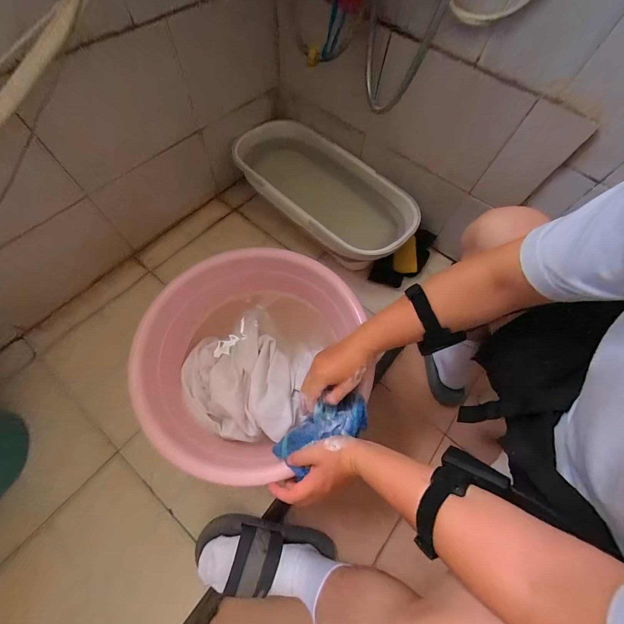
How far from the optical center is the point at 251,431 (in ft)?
1.68

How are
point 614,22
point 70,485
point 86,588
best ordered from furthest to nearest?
point 70,485, point 86,588, point 614,22

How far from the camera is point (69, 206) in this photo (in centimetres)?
56.7

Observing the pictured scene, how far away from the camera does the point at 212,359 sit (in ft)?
1.84

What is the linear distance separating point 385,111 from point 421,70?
0.344 feet

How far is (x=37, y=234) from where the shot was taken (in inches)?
22.14

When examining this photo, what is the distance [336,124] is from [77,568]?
1051mm

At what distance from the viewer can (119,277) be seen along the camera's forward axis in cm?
70.5

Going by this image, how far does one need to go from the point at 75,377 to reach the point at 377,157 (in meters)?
0.86

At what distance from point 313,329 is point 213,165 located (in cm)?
53.3

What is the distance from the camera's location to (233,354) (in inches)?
22.21

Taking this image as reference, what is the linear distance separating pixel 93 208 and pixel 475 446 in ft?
3.32

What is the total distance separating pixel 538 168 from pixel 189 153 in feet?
2.74

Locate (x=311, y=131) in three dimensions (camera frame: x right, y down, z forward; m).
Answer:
(-0.002, -0.504, 0.763)

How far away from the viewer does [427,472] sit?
0.32 m

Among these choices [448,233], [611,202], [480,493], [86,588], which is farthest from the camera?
[448,233]

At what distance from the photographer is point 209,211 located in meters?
0.81

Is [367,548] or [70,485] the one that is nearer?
[70,485]

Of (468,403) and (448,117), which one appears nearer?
(448,117)

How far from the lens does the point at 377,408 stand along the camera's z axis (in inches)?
28.32

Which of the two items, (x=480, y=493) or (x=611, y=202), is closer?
(x=611, y=202)

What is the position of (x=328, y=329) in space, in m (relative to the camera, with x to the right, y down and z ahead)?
(0.039, 0.041, 0.644)

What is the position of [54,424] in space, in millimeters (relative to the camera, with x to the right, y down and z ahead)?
(-518, 227, 548)
